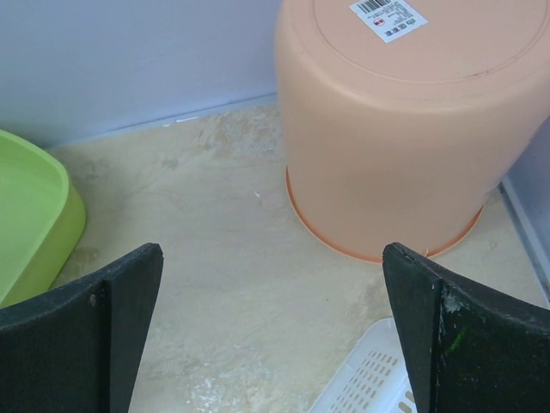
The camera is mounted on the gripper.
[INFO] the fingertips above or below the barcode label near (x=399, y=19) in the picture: Below.
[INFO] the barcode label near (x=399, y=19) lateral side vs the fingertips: Right.
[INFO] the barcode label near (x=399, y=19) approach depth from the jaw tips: 0.165 meters.
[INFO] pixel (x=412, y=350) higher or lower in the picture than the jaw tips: Lower.
